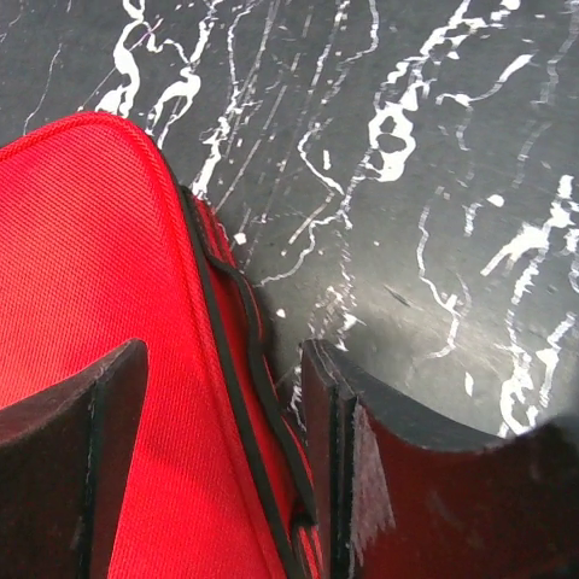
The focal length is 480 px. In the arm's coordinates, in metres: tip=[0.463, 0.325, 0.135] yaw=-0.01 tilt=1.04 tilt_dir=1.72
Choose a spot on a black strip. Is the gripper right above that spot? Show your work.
Black strip: pixel (265, 391)
Spot straight below the gripper: (266, 351)
Gap right in the picture ≈ 0.001 m
Gap up in the picture ≈ -0.017 m
Picture right, in the arm's axes = (cos(yaw), sin(yaw)) = (cos(-0.01), sin(-0.01)) = (1.000, -0.010)
Picture up, in the arm's axes = (-sin(yaw), cos(yaw)) = (0.010, 1.000)
Move = gap right * picture right + gap up * picture up = 0.001 * (1.000, -0.010) + (-0.017) * (0.010, 1.000) = (0.001, -0.017) m
New position = tip + move = (0.463, 0.325) + (0.001, -0.017) = (0.464, 0.308) m
Distance to move = sqrt(0.001^2 + (-0.017)^2) = 0.017 m
Lined up (within 0.02 m)? 0.017 < 0.02, so yes
